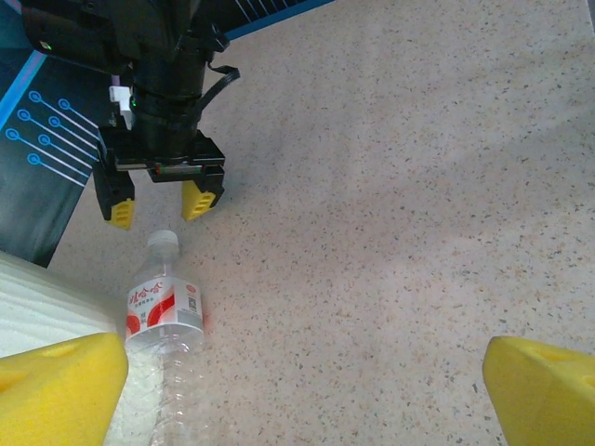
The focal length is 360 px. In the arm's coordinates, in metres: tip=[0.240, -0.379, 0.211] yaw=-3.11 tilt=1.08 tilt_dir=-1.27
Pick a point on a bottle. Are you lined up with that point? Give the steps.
Bottle: pixel (164, 320)
Where the gripper would land if lowered vertically: (436, 407)
Error right in the image ~ -0.206 m
Error up in the image ~ 0.070 m
Image right, in the arm's axes = (cos(yaw), sin(yaw)) = (cos(-3.11), sin(-3.11)) = (-1.000, -0.032)
Image up, in the arm's axes = (-sin(yaw), cos(yaw)) = (0.032, -1.000)
Move = error right * image right + error up * image up = -0.206 * (-1.000, -0.032) + 0.070 * (0.032, -1.000) = (0.208, -0.063) m
New position = tip + move = (0.240, -0.379) + (0.208, -0.063) = (0.448, -0.442) m
Length of the move = sqrt(0.208**2 + (-0.063)**2) = 0.217 m
Lined up (within 0.02 m)? 0.217 >= 0.02, so no
